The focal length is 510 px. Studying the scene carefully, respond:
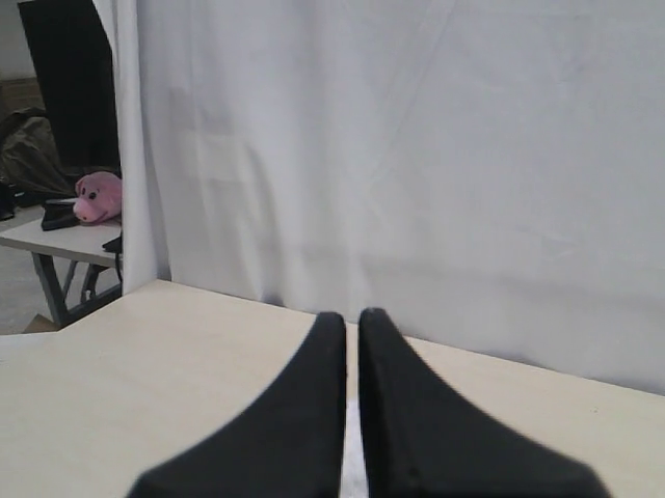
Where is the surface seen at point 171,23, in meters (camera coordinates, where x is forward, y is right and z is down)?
(0.755, -0.233, -0.299)

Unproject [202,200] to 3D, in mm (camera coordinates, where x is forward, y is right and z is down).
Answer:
(849, -214, -44)

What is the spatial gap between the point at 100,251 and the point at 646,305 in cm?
102.9

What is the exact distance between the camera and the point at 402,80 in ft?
2.15

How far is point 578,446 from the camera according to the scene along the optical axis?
0.56 meters

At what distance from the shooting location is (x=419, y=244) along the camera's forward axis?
71.4 cm

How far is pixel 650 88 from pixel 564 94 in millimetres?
83

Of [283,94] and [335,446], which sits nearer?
[335,446]

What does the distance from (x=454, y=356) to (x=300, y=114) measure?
0.40 m

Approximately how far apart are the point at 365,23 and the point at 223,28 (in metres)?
0.20

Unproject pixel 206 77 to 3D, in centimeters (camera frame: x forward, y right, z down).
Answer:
(75.7, -18.4, -22.1)

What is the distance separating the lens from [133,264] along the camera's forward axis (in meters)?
0.92

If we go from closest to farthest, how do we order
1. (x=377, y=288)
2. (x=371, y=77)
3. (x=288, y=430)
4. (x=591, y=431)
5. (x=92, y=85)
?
(x=288, y=430), (x=591, y=431), (x=371, y=77), (x=377, y=288), (x=92, y=85)

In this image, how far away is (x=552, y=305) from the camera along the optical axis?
658 millimetres

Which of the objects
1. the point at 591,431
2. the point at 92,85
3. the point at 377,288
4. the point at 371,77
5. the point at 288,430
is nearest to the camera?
the point at 288,430

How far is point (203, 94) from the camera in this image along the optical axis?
77.0cm

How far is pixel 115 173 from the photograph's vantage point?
1.24 meters

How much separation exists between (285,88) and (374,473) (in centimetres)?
66.7

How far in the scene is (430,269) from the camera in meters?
0.72

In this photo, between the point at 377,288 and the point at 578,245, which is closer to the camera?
the point at 578,245

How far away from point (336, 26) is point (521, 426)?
1.755 feet

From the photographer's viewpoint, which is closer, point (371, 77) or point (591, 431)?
point (591, 431)

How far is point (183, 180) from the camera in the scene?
0.85 m
